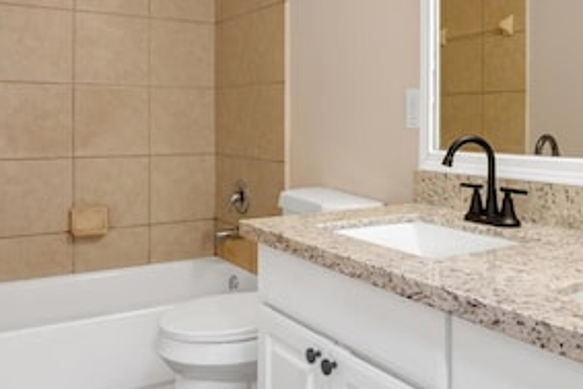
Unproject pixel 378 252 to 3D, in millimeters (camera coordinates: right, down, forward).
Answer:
(169, 108, 1236)

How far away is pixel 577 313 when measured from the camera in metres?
0.82

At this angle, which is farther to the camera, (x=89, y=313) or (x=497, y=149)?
(x=89, y=313)

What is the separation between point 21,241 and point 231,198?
0.91 m

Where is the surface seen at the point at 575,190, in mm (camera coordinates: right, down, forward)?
(654, -9, 1419)

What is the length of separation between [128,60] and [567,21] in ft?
7.25

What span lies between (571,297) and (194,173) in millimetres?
2552

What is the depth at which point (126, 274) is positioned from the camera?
3139 millimetres

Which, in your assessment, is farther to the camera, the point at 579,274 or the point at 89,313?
the point at 89,313

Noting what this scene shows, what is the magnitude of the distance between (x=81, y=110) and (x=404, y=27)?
5.63 feet

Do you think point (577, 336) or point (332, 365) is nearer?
point (577, 336)

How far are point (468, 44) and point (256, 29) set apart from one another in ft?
4.40

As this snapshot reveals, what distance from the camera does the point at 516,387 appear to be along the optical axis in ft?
2.97

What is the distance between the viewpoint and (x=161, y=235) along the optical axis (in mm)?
3281

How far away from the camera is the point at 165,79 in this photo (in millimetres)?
3222

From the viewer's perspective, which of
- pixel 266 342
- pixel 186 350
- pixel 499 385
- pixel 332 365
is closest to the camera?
pixel 499 385

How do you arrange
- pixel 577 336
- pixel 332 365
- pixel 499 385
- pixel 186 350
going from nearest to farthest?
pixel 577 336 → pixel 499 385 → pixel 332 365 → pixel 186 350

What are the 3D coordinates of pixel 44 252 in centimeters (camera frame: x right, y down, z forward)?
(-108, 24, 306)

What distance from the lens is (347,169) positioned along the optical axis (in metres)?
2.28

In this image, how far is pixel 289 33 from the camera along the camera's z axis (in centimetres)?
262

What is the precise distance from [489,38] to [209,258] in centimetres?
203

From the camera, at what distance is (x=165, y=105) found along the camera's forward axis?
3235mm

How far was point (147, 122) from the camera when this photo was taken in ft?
10.5
